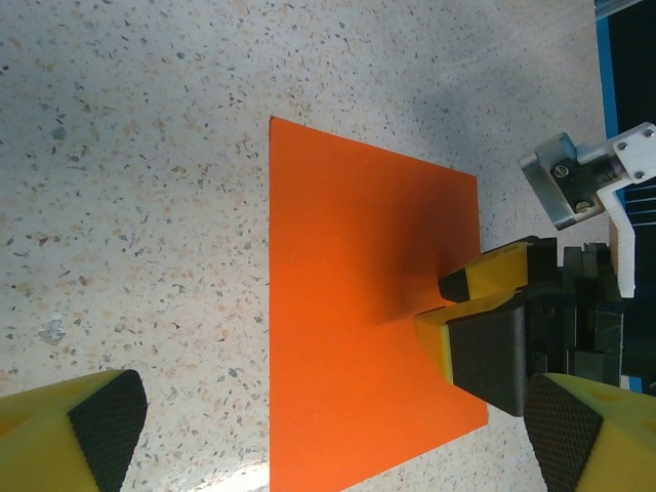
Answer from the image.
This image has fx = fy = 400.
Operator: Checking: how far is the point at (100,178) from the point at (230,101)? (in centimetres) No need to be exact. Tell me briefly.
Robot: approx 7cm
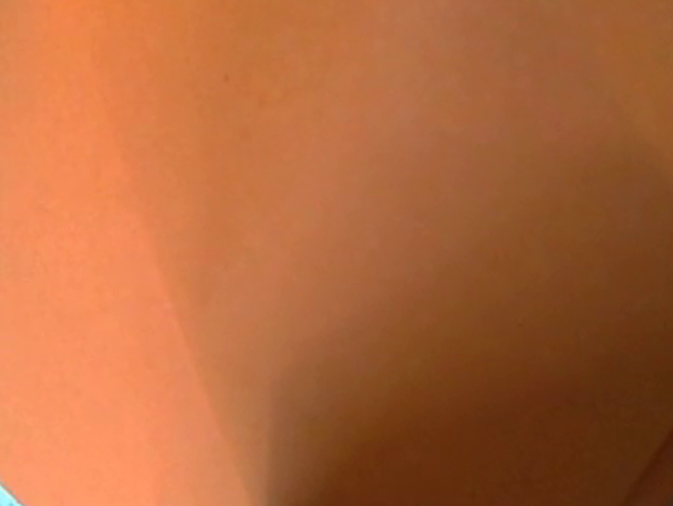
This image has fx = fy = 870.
Operator: Checking: how far is the point at (162,425) from the point at (135,164)? (in centimetres) No need to be exact. Tell me briefly.
Robot: approx 3cm
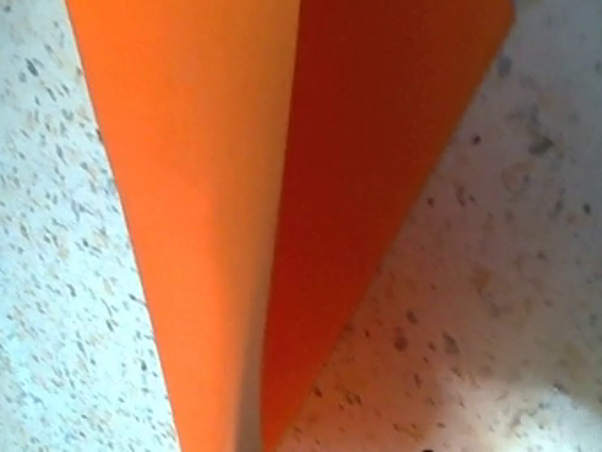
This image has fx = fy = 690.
Operator: Checking: how far is the point at (541,405) from the point at (343,362)? (in centimetres) No need to be exact. Tell me briefly.
Robot: approx 4cm
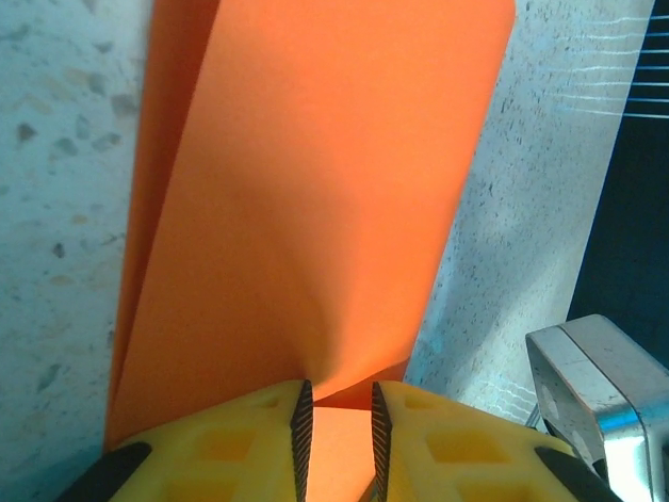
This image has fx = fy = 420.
Operator: Checking: how far is the point at (417,249) from the point at (370,79)? (in centimetres) No need to be exact. Tell me briefly.
Robot: approx 5cm
